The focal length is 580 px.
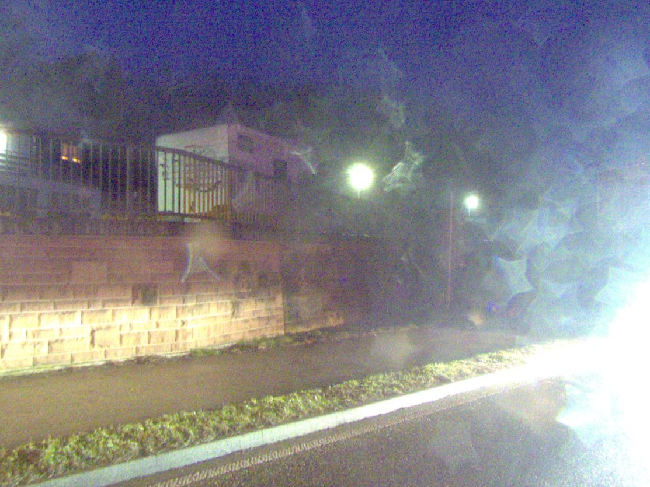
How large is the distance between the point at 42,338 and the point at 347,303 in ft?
26.8

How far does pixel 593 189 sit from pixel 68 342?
31.4 m

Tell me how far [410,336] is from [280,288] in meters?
2.39

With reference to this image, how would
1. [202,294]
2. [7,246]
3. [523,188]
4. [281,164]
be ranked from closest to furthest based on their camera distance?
[7,246] < [202,294] < [281,164] < [523,188]

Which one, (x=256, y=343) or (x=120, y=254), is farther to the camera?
(x=256, y=343)

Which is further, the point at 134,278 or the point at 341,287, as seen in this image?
the point at 341,287

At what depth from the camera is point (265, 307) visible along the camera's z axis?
9.93 m

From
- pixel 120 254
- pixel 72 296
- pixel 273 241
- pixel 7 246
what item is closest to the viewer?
pixel 7 246

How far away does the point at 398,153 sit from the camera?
69.3m

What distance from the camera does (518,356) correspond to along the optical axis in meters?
8.34

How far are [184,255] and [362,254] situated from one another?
25.1ft

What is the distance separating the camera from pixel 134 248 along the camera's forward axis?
722 centimetres

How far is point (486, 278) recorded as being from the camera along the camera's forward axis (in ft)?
106

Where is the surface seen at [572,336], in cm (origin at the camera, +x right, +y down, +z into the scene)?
(418, 156, 1073)

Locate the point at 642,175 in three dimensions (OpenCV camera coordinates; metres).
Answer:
(12.92, -2.71, 26.41)

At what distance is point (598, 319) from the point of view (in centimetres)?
1417

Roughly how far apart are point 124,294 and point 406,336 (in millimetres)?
5133

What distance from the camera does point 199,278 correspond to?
809cm

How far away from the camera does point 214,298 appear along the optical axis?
8.47 m

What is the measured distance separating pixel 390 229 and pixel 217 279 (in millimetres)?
10500

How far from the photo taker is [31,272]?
6.22 metres

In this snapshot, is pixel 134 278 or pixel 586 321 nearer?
pixel 134 278

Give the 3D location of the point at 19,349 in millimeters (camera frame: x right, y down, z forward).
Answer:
(-3416, 1140, 6064)
